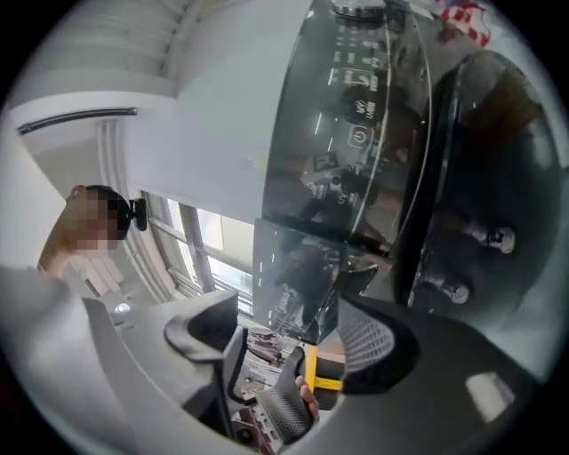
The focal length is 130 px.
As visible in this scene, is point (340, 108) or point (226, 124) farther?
point (226, 124)

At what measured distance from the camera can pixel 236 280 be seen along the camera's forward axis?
215.7 cm

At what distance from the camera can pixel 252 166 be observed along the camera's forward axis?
0.923 meters

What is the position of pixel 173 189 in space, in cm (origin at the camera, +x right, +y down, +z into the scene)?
(-135.2, -47.3, 128.2)

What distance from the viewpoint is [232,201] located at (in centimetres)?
111.4

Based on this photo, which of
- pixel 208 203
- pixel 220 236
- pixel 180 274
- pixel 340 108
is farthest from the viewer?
pixel 180 274

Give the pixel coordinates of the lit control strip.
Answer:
[361,125]

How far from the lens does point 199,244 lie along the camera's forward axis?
2.036 metres

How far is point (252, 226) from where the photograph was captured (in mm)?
1544

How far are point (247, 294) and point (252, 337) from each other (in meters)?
1.056

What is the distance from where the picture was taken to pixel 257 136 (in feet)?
2.654

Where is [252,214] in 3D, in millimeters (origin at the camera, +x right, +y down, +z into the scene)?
(-290, -125, 1113)

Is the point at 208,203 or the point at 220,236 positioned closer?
the point at 208,203

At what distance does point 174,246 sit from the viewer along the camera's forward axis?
2.533 metres

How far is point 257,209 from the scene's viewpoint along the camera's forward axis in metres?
1.078

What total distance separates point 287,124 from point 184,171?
5.105 feet

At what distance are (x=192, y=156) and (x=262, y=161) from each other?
42.23 inches

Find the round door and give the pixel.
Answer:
(489,177)

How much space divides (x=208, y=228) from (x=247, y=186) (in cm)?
127.2
